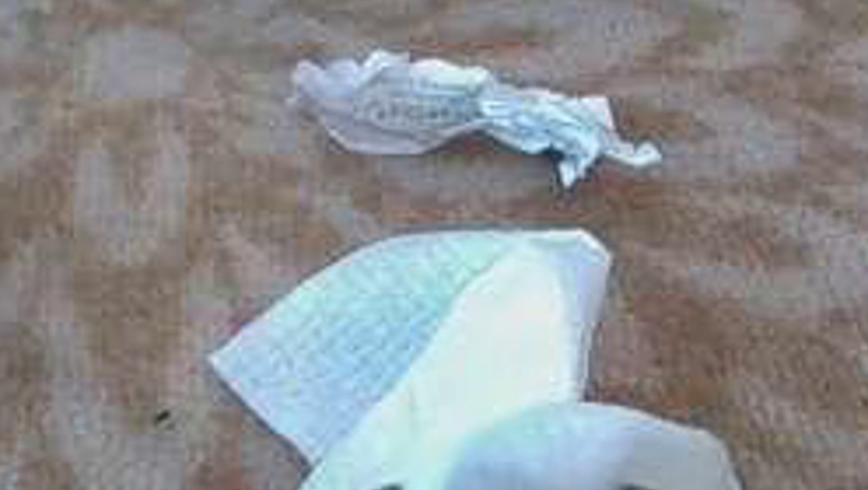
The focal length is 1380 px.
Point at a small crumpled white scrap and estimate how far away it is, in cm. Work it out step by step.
Position in the image: (467, 113)
Edges: (295, 88), (654, 148)
Size in pixels = √((654 - 295)² + (148 - 88)²) = 364 px
Physical size ≈ 8.9 cm
Depth = focal length × physical size / size in pixels = 1380 × 8.9 / 364 = 33.7 cm
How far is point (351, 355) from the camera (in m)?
0.289
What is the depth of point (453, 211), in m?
0.326
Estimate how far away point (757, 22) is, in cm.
37.7
